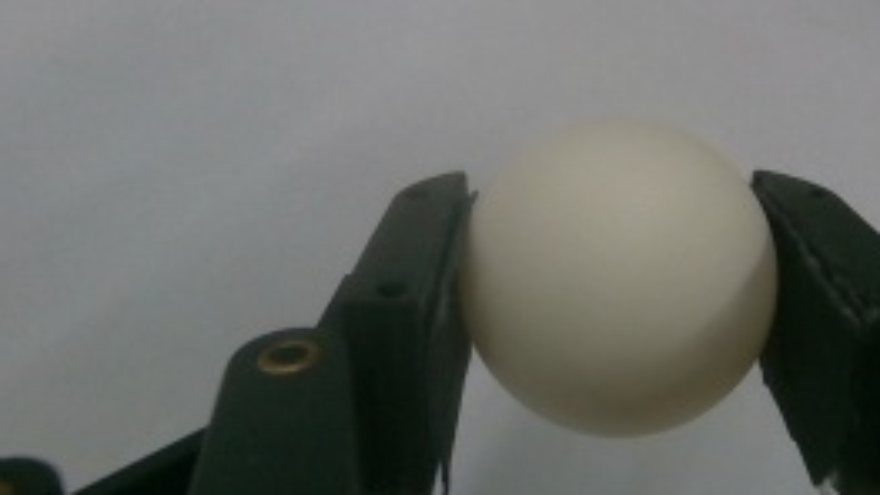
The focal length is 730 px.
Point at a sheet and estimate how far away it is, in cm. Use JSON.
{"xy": [249, 38], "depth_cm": 19.7}
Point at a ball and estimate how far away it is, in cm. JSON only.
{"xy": [617, 272], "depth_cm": 7.0}
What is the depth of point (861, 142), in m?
0.232
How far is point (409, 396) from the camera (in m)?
0.075
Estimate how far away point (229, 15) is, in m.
0.199
